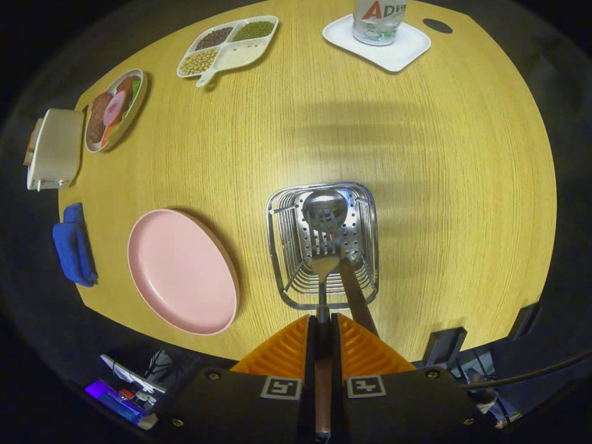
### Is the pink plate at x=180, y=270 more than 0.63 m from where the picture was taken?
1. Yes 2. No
2.

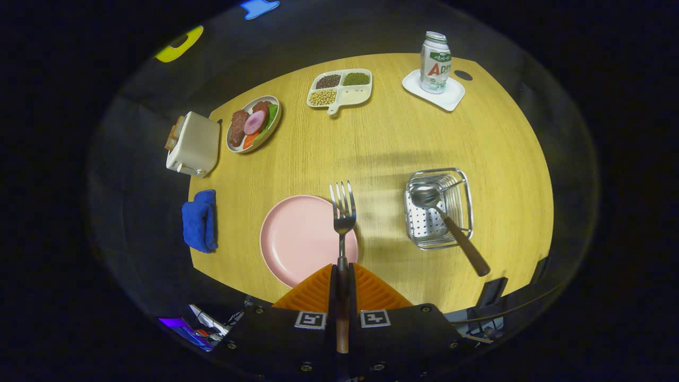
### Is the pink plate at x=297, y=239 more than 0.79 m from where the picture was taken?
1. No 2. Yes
1.

